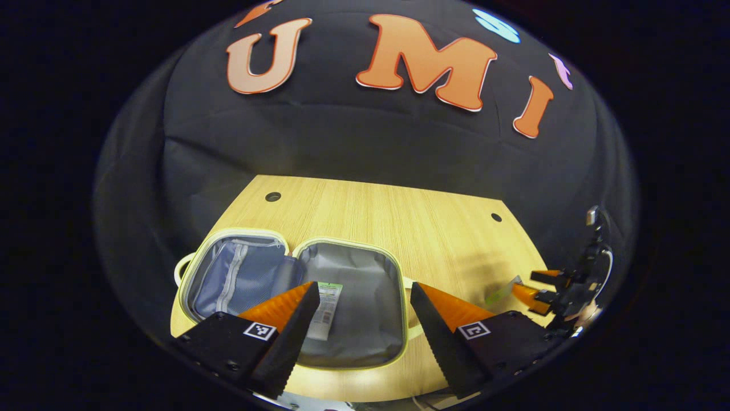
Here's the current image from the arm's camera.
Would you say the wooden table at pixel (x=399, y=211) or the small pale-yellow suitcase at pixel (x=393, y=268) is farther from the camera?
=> The wooden table
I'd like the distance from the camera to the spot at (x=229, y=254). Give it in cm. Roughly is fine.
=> Approx. 35 cm
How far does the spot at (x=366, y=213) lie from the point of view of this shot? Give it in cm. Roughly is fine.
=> Approx. 60 cm
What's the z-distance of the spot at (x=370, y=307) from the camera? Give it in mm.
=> Approx. 328 mm
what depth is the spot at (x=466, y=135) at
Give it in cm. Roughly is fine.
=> Approx. 50 cm
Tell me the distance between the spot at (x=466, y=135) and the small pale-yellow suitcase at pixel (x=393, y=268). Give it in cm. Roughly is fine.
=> Approx. 53 cm
